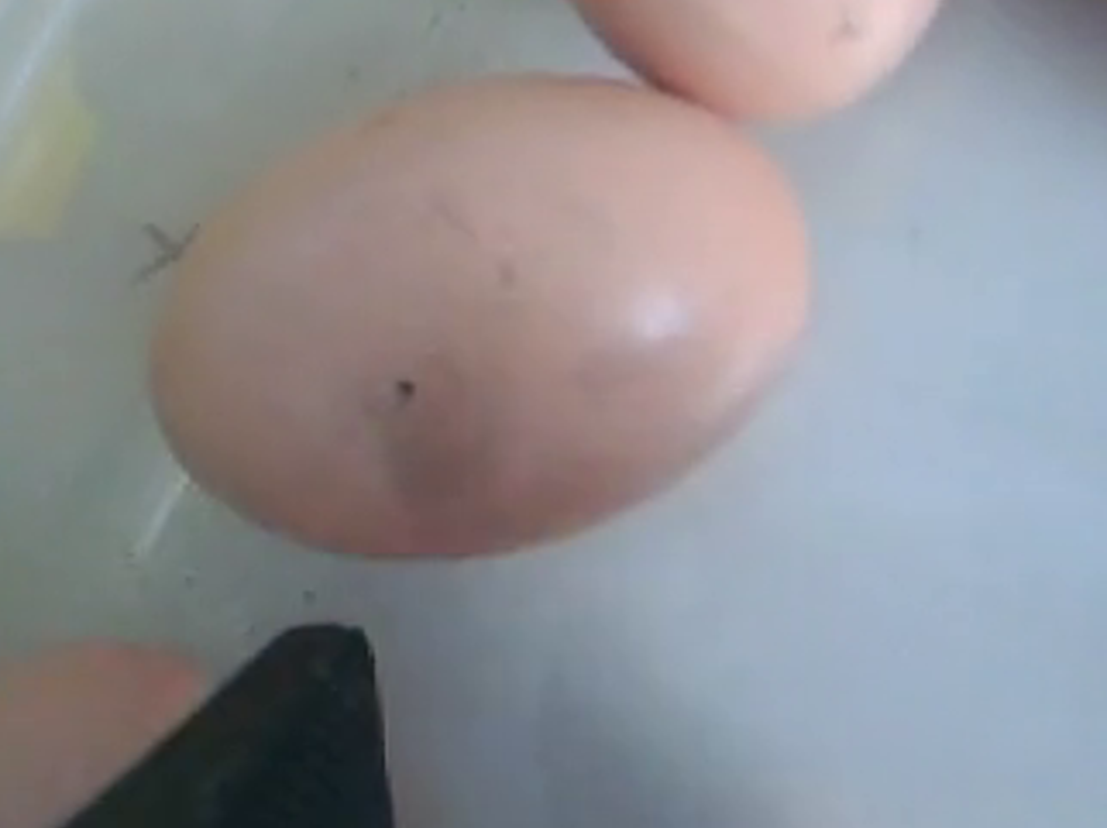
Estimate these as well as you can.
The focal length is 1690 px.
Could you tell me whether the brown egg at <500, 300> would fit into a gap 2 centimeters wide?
no
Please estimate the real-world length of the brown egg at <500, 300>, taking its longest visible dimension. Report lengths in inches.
2.2
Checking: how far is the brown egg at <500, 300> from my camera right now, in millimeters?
134
